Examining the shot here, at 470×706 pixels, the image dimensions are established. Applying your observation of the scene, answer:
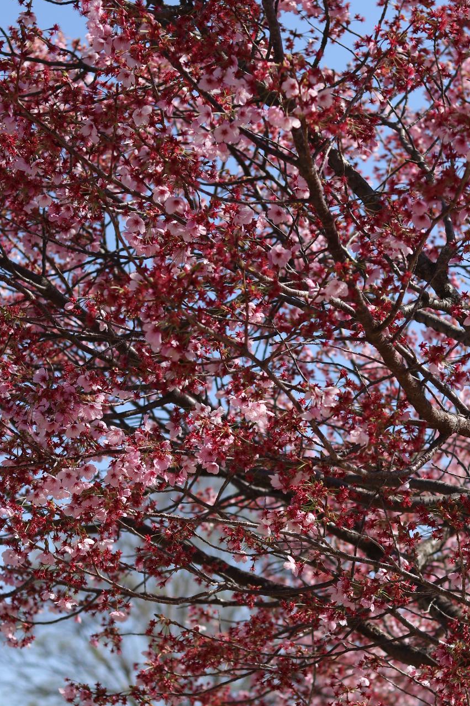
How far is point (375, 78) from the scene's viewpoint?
5.56 meters

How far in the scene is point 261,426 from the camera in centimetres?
544

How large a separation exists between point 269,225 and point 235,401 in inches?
60.3

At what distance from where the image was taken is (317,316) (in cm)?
469

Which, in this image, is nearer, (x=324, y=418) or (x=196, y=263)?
(x=196, y=263)

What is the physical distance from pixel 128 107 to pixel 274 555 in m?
2.24

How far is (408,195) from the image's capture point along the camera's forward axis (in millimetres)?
4938

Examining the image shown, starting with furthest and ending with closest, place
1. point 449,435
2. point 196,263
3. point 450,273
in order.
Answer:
point 450,273 > point 449,435 > point 196,263

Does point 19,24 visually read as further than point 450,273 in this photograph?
No

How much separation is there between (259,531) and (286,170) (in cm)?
226

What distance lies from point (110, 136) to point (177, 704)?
9.88 ft

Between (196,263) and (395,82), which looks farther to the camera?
(395,82)

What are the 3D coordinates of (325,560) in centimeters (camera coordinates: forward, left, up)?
(604, -49, -112)

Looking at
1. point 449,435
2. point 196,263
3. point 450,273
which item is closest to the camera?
point 196,263

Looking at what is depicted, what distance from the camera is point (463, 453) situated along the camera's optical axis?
8.66 meters

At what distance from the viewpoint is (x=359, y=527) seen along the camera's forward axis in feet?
19.1

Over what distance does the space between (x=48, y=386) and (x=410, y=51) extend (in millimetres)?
2449

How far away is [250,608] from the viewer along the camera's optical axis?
20.3ft

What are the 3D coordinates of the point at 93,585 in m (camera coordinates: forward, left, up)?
(8.38, 1.06, -1.73)

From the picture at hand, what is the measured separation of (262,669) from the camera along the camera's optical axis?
5.45 meters

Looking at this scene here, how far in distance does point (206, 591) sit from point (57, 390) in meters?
1.32

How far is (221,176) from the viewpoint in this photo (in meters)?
6.17

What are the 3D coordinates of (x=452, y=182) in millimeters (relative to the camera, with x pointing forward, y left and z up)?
(4417, -841, 657)
